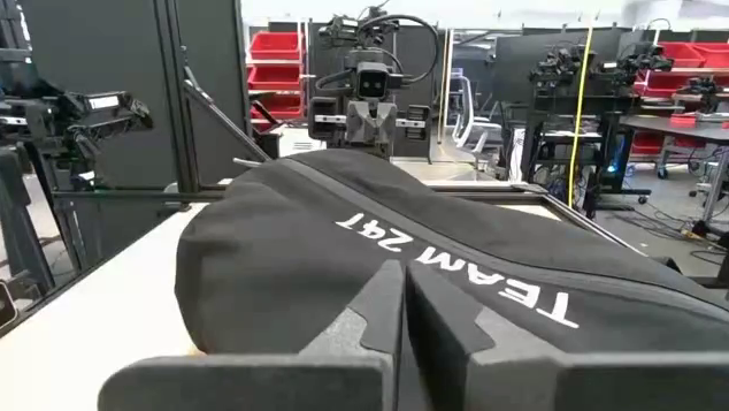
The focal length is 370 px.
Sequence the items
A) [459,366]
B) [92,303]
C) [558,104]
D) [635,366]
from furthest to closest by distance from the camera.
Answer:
[558,104], [92,303], [459,366], [635,366]

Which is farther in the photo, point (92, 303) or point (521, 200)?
point (521, 200)

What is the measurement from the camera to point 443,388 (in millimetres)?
70

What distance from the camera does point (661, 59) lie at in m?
1.969

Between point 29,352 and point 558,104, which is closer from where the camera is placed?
point 29,352

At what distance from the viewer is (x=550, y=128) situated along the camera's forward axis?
2.455m

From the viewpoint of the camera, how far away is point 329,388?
3.5cm

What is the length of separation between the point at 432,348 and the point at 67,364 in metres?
0.392

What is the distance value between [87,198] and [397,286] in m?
0.917

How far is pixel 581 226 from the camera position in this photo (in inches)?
25.19

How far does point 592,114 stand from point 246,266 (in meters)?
2.668

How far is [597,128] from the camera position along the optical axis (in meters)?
2.560

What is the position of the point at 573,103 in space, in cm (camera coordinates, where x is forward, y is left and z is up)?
(228.6, -128.5, 63.0)

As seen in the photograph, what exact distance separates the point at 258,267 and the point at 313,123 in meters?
0.346

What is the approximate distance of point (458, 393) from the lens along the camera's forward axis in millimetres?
63

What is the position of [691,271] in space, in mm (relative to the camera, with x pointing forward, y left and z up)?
(2511, -2226, -446)

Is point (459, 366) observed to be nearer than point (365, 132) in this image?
Yes

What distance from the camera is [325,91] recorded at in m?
0.580

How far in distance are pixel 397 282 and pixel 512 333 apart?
3.0 cm

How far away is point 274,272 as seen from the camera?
0.918ft

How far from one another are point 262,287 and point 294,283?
2.4 cm

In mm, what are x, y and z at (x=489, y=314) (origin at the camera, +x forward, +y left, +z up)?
(71, -24, -21)

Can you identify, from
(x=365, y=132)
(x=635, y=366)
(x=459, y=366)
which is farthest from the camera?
(x=365, y=132)
